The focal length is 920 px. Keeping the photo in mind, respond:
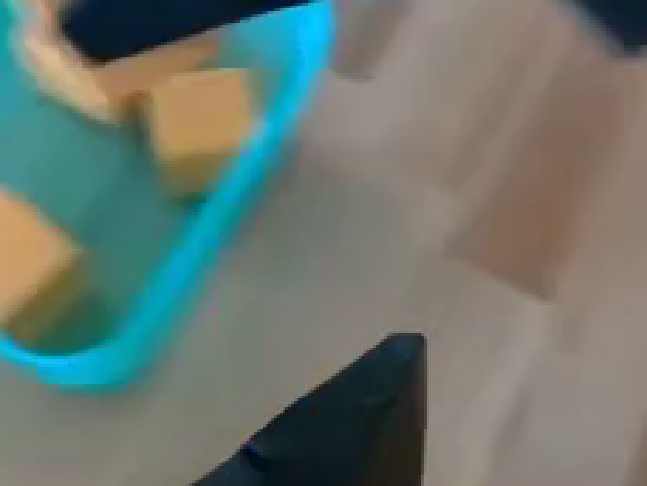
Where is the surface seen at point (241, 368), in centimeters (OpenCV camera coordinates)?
(-2.3, 3.8, 28.6)

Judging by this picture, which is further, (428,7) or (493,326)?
(428,7)

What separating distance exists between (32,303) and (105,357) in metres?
0.048

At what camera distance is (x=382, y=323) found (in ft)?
0.966

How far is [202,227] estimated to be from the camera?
0.234 m

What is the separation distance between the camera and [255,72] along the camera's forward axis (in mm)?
304

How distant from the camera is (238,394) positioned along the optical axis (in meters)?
0.283

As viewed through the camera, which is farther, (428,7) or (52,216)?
(428,7)

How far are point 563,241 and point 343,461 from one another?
0.250 metres

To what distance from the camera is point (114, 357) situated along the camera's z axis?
0.754ft

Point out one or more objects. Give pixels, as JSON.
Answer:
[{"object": "teal bin", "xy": [196, 258]}]

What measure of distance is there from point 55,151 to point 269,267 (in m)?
0.078

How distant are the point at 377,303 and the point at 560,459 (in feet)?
0.250

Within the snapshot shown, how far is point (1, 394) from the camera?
0.280 m

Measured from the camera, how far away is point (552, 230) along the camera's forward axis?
0.311 metres

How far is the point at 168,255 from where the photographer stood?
0.981 feet

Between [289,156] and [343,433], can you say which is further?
[289,156]

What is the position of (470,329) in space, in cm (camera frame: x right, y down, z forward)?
(4.8, 2.8, 29.5)
